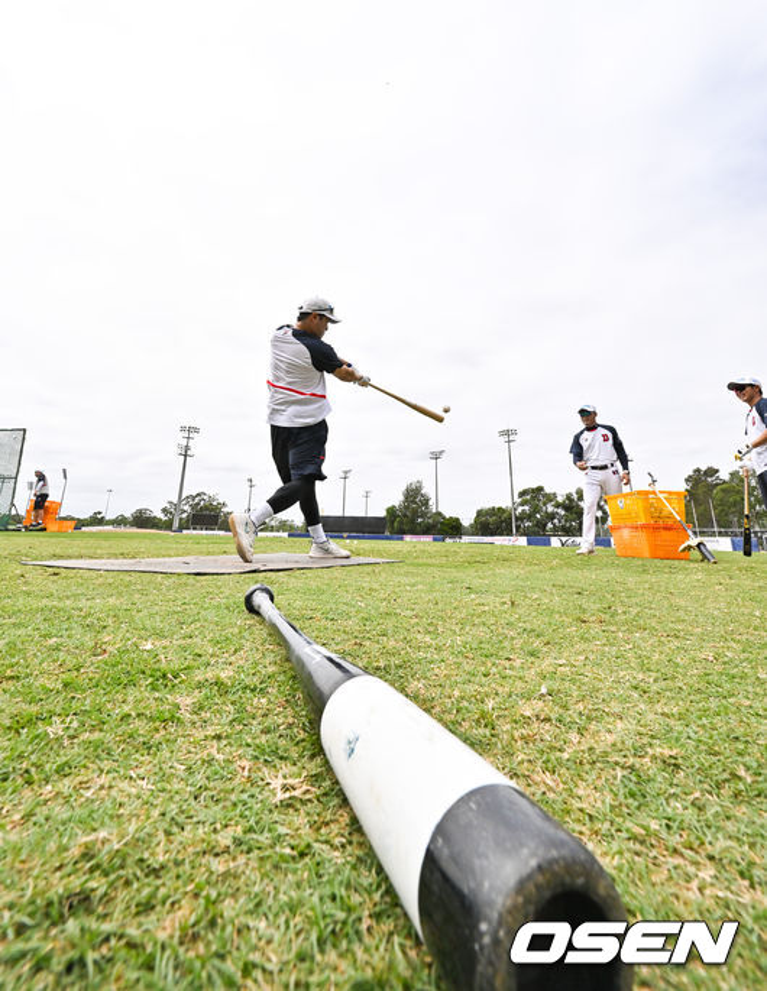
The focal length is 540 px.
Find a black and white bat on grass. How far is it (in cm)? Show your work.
Position in the image: (450, 831)
Edge pixels: (248, 593), (589, 990)
Apparent span = √((589 - 248)² + (990 - 593)²) = 523 px
Physical span ≈ 29.0 cm
Depth = focal length × physical span / apparent span = 540 × 29.0 / 523 = 29.9 cm
